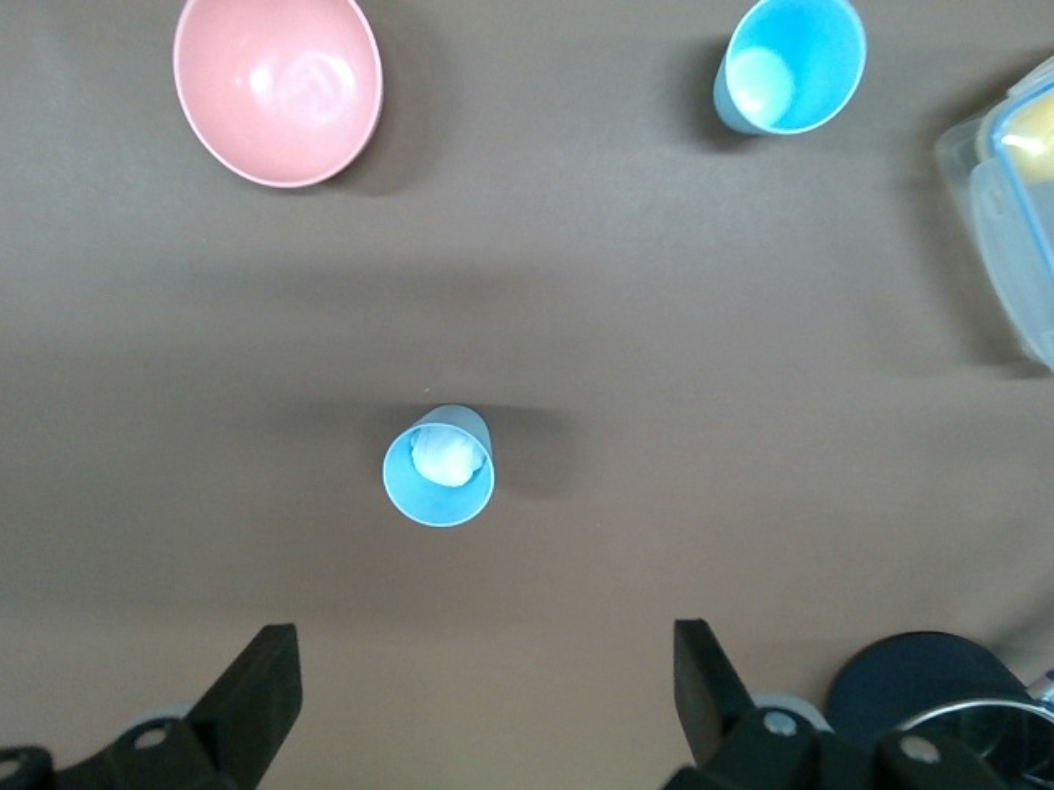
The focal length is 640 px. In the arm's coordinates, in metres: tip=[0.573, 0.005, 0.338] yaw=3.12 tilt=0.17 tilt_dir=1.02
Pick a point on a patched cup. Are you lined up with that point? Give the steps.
Patched cup: at (438, 468)
Where the gripper would land: (549, 363)
Gap right in the picture ≈ -0.082 m
Gap up in the picture ≈ -0.076 m
Picture right, in the arm's axes = (cos(yaw), sin(yaw)) = (cos(3.12), sin(3.12)) = (-1.000, 0.022)
Picture up, in the arm's axes = (-sin(yaw), cos(yaw)) = (-0.022, -1.000)
Move = gap right × picture right + gap up × picture up = -0.082 × (-1.000, 0.022) + (-0.076) × (-0.022, -1.000) = (0.084, 0.074) m
Goal = tip + move = (0.573, 0.005) + (0.084, 0.074) = (0.657, 0.079) m
Distance to move = √(0.084² + 0.074²) = 0.112 m
Lined up (within 0.02 m)? 0.112 ≥ 0.02, so no
